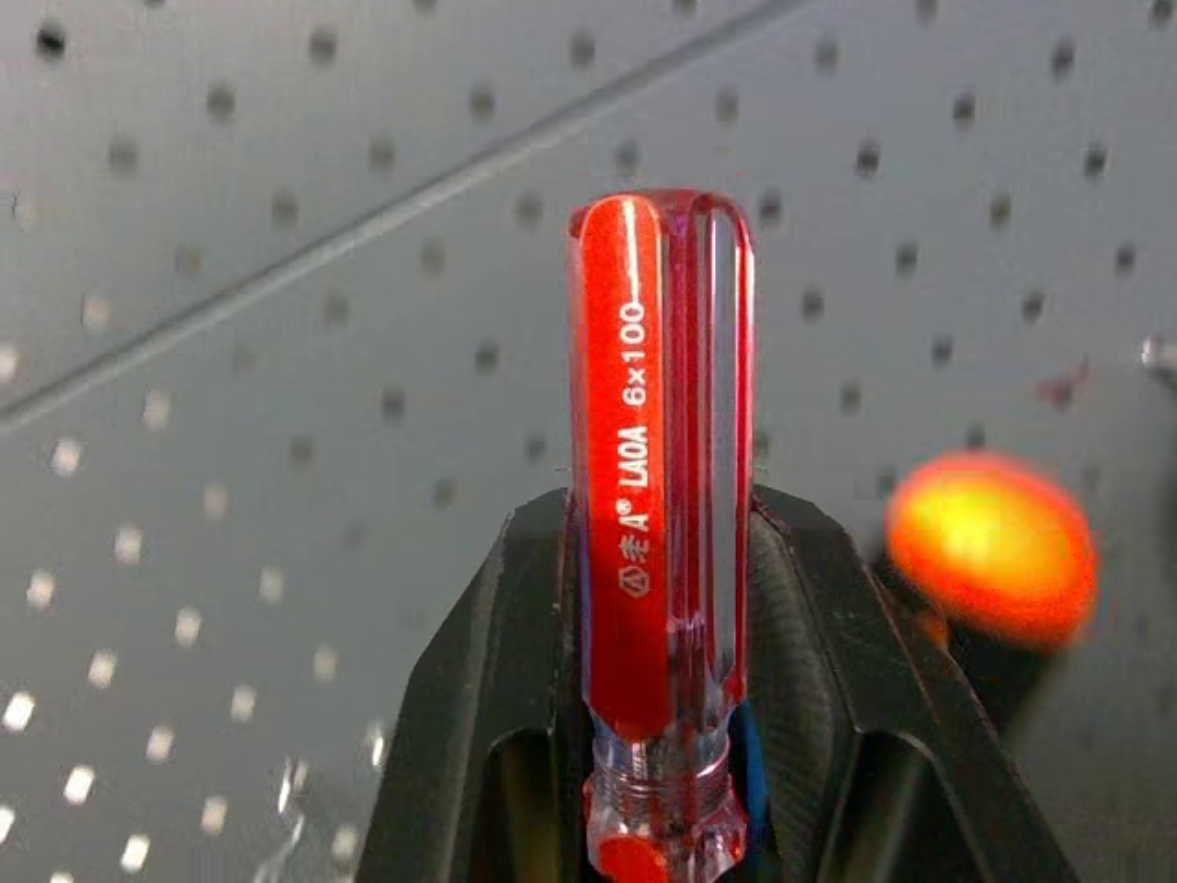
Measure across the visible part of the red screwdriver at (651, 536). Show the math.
Real span ≈ 1.9 cm
Edges: (578, 537), (746, 535)
Span in the image = √((746 - 578)² + (537 - 535)²) = 168 px
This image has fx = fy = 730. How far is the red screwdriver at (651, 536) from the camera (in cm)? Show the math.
Distance from the camera = focal length × real span / span in the image = 730 × 1.9 / 168 = 8.3 cm
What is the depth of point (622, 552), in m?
0.079
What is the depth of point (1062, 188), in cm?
18.9
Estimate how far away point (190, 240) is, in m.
0.170
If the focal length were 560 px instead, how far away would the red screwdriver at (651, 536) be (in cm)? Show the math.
Distance from the camera = focal length × real span / span in the image = 560 × 1.9 / 168 = 6.3 cm
